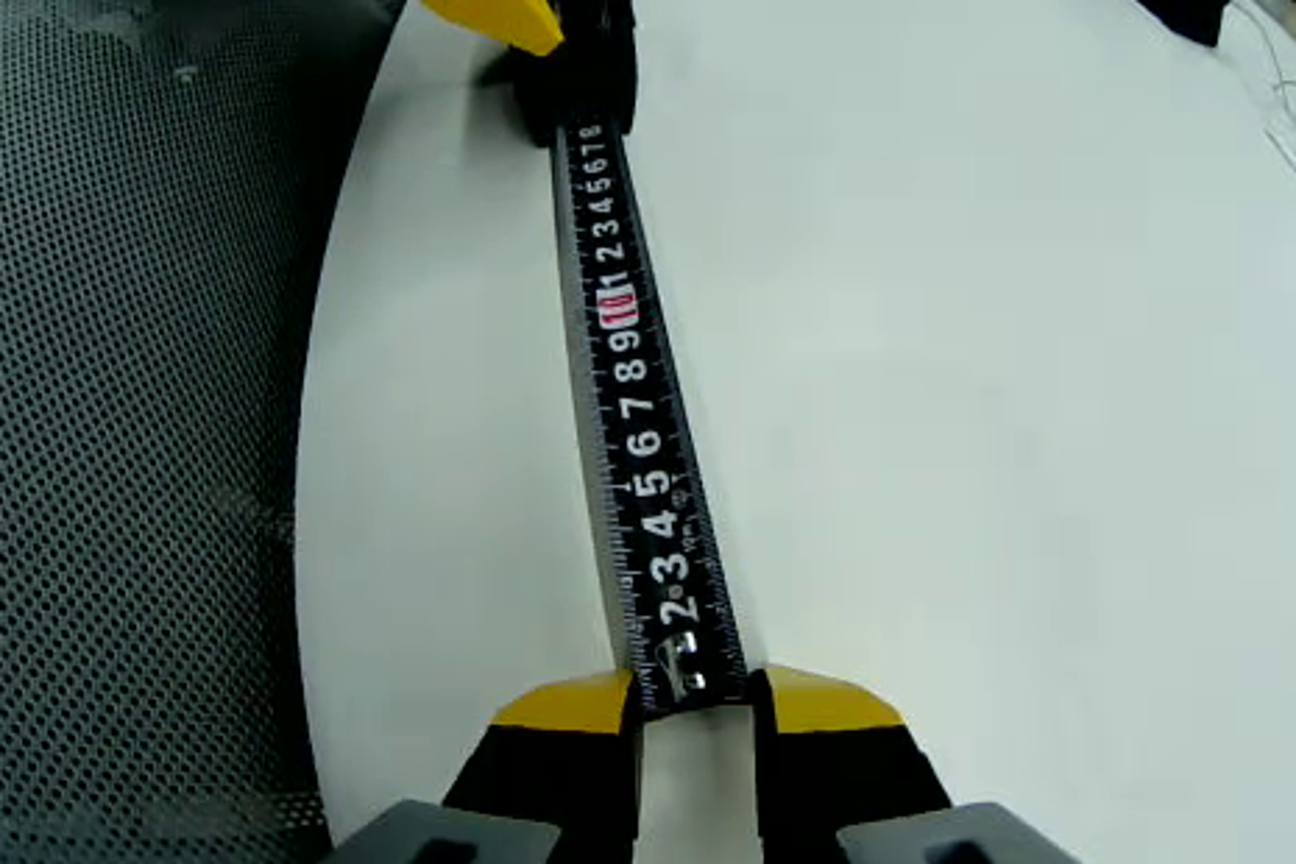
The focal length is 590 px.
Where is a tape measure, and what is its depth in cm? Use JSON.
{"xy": [667, 595], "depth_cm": 12.2}
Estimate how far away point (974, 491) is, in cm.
14.3
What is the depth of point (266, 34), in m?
0.18
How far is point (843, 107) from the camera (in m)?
0.21
